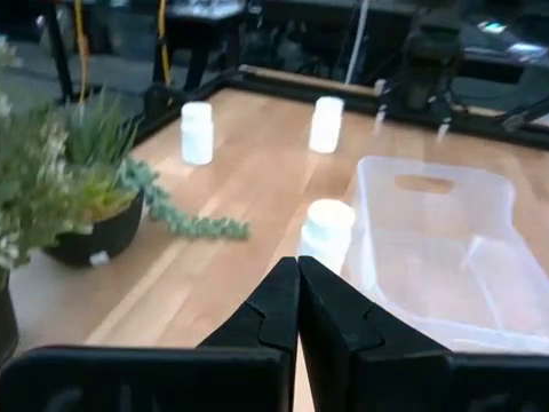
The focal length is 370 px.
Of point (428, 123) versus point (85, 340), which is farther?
point (428, 123)

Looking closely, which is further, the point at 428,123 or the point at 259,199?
the point at 428,123

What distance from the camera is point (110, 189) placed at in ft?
0.94

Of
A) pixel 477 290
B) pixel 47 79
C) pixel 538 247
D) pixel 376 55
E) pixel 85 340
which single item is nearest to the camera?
pixel 85 340

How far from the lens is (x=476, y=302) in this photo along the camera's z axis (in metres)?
0.33

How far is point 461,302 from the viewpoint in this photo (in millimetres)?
328

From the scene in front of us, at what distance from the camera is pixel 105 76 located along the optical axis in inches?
121.37

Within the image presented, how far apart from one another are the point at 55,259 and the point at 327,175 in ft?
1.08

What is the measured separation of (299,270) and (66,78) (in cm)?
317.2

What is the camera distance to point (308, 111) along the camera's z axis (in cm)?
68.1

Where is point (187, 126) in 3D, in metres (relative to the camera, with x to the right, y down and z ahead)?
(-0.109, -0.098, 0.452)

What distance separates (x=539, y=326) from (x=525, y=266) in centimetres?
8.4

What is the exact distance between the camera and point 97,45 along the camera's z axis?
11.119 feet

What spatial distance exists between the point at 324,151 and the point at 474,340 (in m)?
0.37

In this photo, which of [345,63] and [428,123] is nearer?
[428,123]

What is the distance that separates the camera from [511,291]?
0.35 meters

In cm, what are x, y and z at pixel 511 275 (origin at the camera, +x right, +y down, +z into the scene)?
(22.8, 6.7, 36.8)

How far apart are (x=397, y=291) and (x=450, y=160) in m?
0.32

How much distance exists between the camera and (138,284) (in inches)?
11.78

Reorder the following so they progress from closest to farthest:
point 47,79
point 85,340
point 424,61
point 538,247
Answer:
point 85,340, point 538,247, point 424,61, point 47,79

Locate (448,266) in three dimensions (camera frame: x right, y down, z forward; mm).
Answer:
(168, 58, 368)

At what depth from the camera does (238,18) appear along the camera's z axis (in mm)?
1948

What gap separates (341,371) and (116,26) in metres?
3.89
